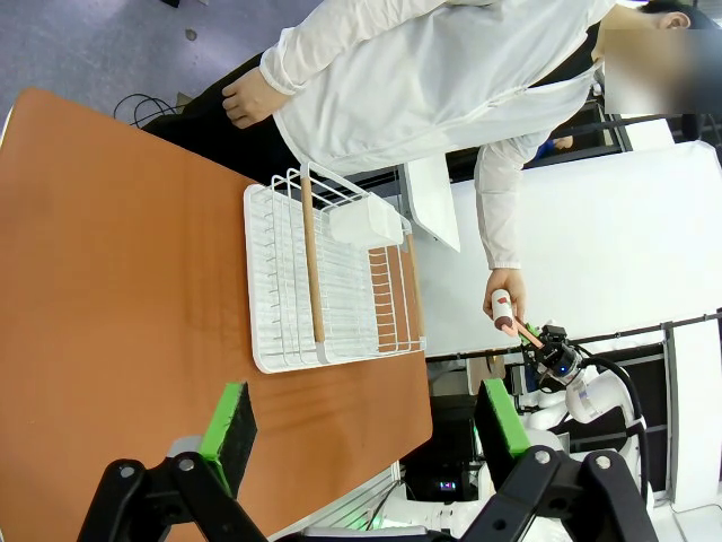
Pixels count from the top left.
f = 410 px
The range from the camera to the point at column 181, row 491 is 9 cm.
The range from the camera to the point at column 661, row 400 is 310 cm.
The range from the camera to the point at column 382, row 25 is 55 cm.
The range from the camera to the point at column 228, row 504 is 8 cm.
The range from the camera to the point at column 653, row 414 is 314 cm.
